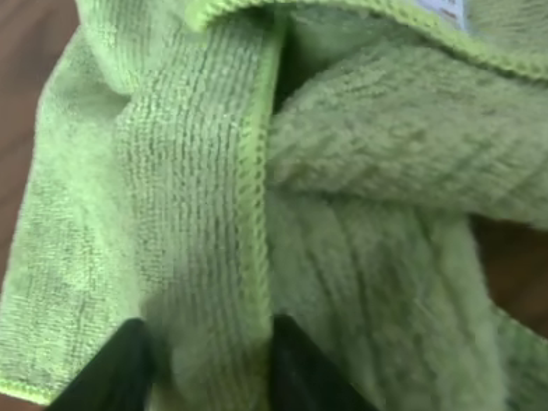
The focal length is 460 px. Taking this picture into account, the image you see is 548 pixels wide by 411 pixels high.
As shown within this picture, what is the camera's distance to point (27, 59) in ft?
0.588

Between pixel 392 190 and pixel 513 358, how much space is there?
0.041 meters

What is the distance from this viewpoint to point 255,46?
8.7 centimetres

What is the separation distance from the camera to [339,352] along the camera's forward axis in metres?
0.092

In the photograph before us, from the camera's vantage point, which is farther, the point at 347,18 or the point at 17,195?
the point at 17,195

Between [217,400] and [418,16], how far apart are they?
0.264 feet

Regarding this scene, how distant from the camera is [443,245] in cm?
9.3

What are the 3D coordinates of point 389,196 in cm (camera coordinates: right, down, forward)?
(2.1, -0.2, 8.8)

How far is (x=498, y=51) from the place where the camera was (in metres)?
0.093

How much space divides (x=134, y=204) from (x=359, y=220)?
0.044 meters

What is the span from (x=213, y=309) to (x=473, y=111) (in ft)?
0.195

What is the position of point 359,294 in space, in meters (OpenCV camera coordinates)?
(0.016, 0.017, 0.092)

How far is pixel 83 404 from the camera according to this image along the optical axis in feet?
0.199

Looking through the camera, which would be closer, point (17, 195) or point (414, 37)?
point (414, 37)

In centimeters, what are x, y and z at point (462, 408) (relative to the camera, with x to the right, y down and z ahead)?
(3.3, 3.6, 8.8)

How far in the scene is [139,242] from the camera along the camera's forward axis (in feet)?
0.281

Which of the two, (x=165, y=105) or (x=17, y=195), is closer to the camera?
(x=165, y=105)

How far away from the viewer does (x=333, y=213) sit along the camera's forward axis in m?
0.094

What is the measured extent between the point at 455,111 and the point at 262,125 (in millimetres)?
35

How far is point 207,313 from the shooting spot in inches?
3.28

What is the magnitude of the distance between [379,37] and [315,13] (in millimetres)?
14
